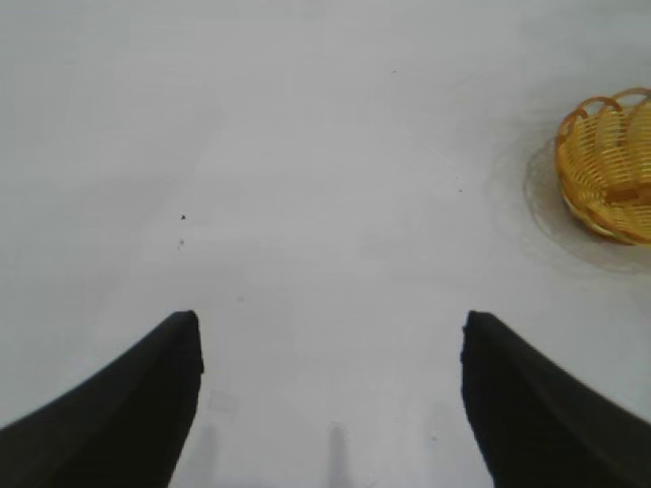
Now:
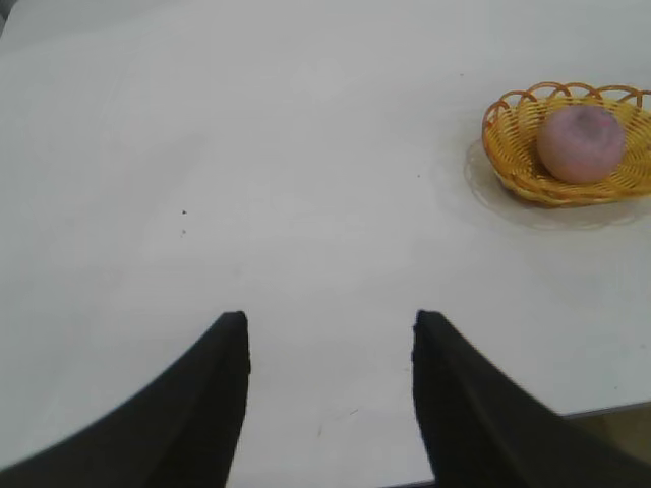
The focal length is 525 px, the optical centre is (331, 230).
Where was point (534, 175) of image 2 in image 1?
[608, 201]
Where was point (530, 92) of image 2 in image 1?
[615, 98]
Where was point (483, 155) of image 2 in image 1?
[549, 170]
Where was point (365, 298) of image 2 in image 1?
[398, 344]
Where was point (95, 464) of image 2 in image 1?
on the gripper
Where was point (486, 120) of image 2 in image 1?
[560, 132]
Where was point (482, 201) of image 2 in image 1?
[543, 229]
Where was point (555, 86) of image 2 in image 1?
[646, 94]
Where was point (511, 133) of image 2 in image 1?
[585, 147]
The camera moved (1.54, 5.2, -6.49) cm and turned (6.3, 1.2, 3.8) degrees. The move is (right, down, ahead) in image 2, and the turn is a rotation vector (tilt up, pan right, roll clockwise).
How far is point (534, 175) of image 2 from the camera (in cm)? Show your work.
Same point in image 1: (608, 201)
Lens distortion: small
Corrected for the turn = (608, 201) rotated by (-6.3, -1.2, -3.8) degrees = (593, 241)
Parallax in y = 241 - 175 = 66 px
Pixels from centre = 241 - 230 = 11 px
Depth = (focal length * move down - pixels from centre * move ahead) / parallax = (525 * 5.2 - 11 * (-6.49)) / 66 = (2730 - (-71.39)) / 66 = 2801.39 / 66 = 42.4 cm
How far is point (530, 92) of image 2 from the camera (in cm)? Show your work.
Same point in image 1: (615, 98)
Lens distortion: small
Corrected for the turn = (615, 98) rotated by (-6.3, -1.2, -3.8) degrees = (588, 142)
Parallax in x = 588 - 530 = 58 px
Pixels from centre = 588 - 331 = 257 px
Depth = (focal length * move right - pixels from centre * move ahead) / parallax = (525 * 1.54 - 257 * (-6.49)) / 58 = (808.5 - (-1667.93)) / 58 = 2476.43 / 58 = 42.7 cm
